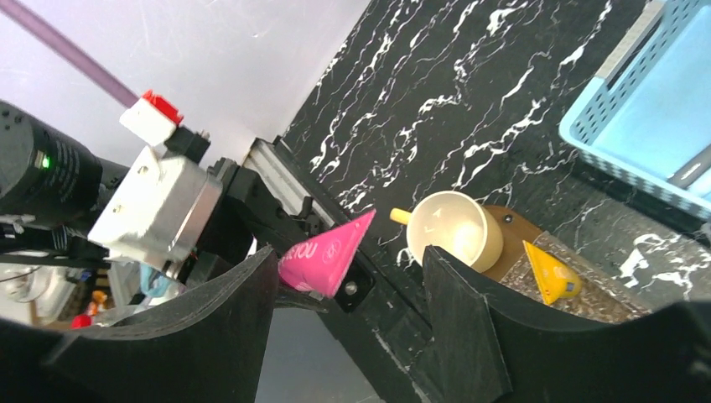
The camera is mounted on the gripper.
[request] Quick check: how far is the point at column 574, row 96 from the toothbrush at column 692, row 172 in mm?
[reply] 142 mm
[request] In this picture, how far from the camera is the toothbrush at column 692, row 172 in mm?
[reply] 341 mm
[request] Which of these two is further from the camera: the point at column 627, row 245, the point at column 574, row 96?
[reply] the point at column 574, row 96
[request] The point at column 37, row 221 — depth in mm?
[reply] 192 mm
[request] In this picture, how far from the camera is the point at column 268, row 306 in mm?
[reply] 128 mm
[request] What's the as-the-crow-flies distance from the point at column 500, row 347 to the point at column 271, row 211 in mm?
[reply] 197 mm
